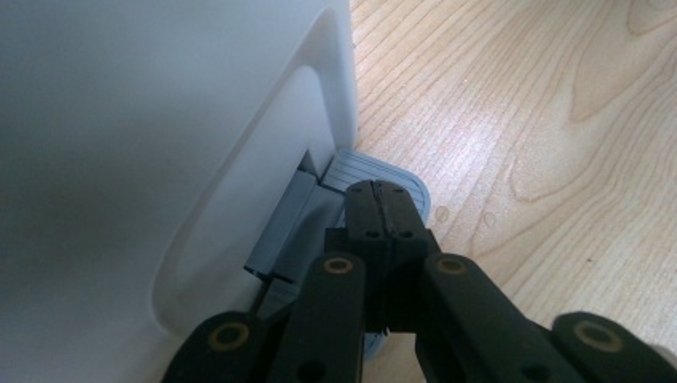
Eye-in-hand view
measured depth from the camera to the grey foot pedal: 122 millimetres
